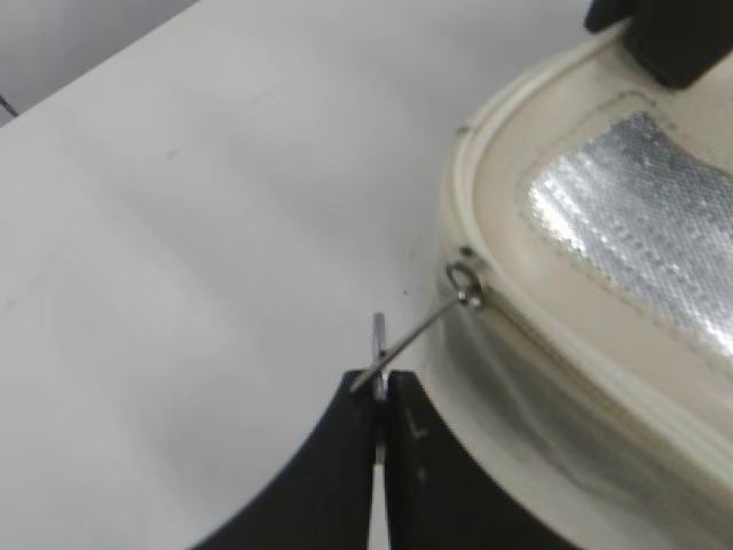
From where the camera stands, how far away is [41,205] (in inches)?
11.93

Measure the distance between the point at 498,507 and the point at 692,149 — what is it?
0.081 meters

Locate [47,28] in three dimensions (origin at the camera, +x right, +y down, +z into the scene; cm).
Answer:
(-19.8, -14.2, 35.3)

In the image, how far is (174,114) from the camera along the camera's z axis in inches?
12.80

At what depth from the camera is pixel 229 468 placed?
23.1cm

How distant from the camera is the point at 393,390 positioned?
0.348 feet

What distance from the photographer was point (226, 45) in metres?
0.347

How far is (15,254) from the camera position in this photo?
11.40 inches

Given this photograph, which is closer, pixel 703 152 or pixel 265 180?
pixel 703 152

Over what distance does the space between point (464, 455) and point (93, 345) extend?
0.227m

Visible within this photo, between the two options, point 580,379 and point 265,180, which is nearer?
point 580,379

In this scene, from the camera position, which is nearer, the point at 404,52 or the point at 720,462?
the point at 720,462

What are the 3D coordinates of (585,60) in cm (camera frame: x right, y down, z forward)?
(4.6, -4.1, 12.0)

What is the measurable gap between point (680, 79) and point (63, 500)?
0.259 m

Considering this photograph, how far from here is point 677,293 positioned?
9.9cm

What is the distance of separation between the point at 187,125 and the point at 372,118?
0.346ft

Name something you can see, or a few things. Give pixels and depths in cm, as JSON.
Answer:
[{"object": "silver slider", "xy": [464, 281], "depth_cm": 10.6}]

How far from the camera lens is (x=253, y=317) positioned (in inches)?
10.27
